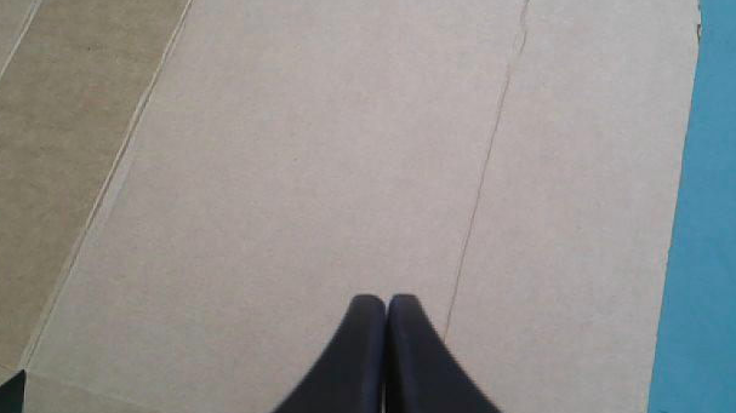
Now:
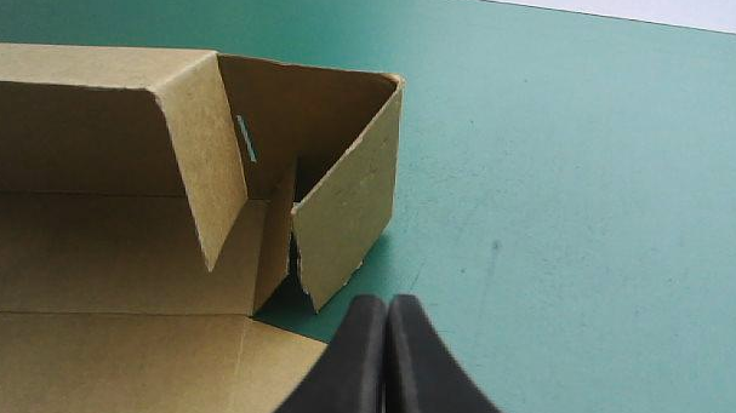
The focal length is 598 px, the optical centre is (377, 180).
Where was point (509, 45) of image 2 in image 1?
out of view
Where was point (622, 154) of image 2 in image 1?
out of view
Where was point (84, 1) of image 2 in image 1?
out of view
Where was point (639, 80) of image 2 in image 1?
out of view
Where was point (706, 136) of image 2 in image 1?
out of view
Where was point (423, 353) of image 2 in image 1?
on the gripper
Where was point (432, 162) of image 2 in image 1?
out of view
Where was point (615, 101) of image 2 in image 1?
out of view
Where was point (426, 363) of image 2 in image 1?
on the gripper
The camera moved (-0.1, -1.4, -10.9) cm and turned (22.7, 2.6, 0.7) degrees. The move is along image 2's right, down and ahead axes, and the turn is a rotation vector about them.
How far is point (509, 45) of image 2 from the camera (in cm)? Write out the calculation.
Match in image 1: out of view, so can't triangulate
Estimated depth ≈ 66.2 cm
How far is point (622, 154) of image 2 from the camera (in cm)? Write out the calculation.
Match in image 1: out of view, so can't triangulate
Estimated depth ≈ 55.5 cm
